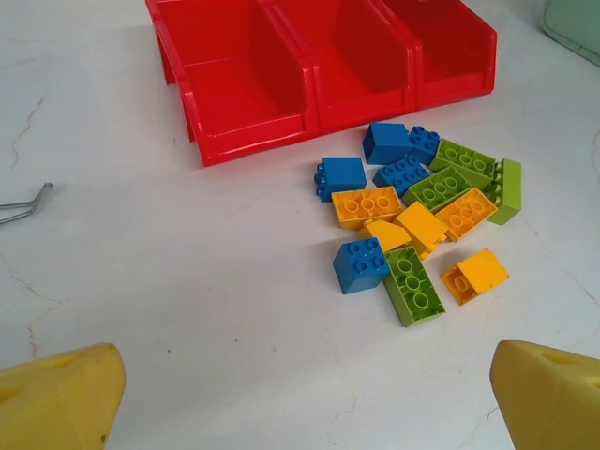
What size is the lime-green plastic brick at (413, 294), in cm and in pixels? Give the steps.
Real span ≈ 6.4 cm
Endpoints: (394, 251), (425, 320)
Span in pixels = sqrt((425 - 394)^2 + (320 - 251)^2) = 76 px
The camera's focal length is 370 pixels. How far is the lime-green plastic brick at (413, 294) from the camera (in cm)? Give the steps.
Distance = focal length * real span / span in pixels = 370 * 6.4 / 76 = 31.2 cm
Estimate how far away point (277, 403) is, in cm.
26.9
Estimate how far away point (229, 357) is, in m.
0.280
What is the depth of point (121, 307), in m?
0.288
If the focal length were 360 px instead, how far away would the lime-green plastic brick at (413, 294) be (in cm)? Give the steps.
Distance = focal length * real span / span in pixels = 360 * 6.4 / 76 = 30.3 cm
